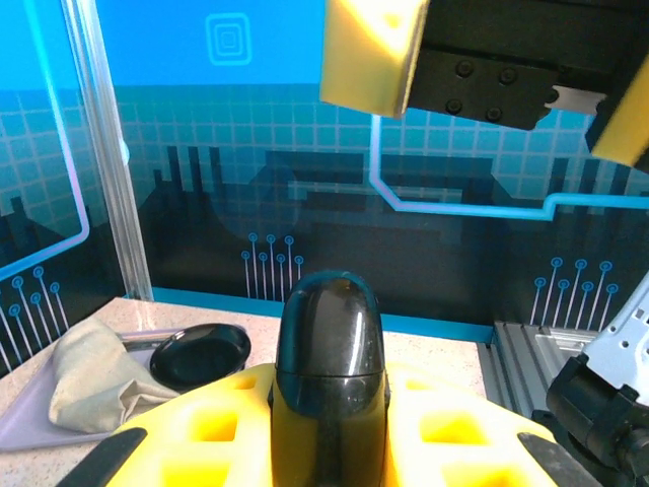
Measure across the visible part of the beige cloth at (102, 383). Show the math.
Real span ≈ 13.1 cm
Opposite edges: (61, 426), (129, 356)
Apparent span = √((129 - 61)² + (426 - 356)²) = 98 px
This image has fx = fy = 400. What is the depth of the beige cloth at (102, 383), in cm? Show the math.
Distance = focal length · real span / apparent span = 400 · 13.1 / 98 = 53.5 cm
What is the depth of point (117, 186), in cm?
76.0
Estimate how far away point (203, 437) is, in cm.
6.8
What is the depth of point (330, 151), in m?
0.667
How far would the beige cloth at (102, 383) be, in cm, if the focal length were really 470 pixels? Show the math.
Distance = focal length · real span / apparent span = 470 · 13.1 / 98 = 62.8 cm
